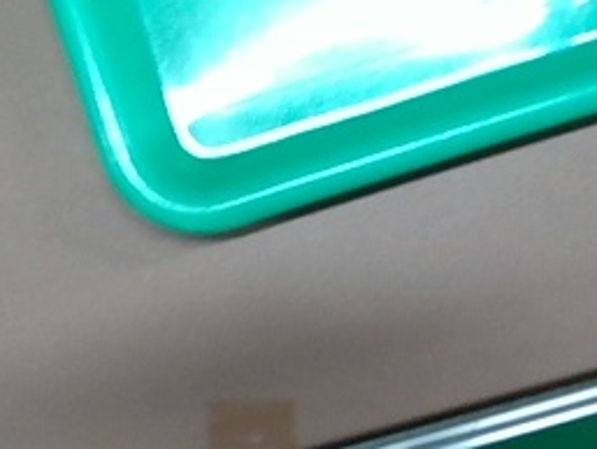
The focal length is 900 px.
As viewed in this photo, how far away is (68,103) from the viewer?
29.3cm

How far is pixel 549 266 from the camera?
0.289m

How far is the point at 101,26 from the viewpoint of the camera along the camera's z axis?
271 mm

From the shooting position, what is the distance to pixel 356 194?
29.1 cm

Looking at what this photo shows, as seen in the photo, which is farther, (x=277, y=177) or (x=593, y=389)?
(x=277, y=177)

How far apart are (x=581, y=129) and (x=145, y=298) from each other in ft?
0.491

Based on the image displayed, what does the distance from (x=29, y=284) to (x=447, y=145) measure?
0.141 meters

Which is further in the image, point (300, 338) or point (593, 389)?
point (300, 338)

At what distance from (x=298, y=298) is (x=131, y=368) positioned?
0.060m

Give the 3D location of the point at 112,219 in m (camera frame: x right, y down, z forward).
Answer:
(-0.060, -0.001, 0.293)

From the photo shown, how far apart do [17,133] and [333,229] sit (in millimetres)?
105

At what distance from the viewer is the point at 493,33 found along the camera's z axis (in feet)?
0.938

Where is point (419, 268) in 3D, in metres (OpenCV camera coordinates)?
(0.039, 0.015, 0.290)

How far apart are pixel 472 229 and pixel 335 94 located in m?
0.061

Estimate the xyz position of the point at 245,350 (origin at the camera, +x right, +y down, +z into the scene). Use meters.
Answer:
(-0.017, 0.041, 0.293)

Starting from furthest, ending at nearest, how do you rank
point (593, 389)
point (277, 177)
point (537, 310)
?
point (537, 310), point (277, 177), point (593, 389)

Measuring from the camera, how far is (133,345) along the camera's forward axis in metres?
0.294

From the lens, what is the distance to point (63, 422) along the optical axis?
296mm

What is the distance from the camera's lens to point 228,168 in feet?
0.924

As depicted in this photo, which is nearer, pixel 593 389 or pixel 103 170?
pixel 593 389

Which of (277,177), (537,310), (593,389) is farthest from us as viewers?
(537,310)

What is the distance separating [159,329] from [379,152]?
9.3 cm

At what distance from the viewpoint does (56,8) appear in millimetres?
267
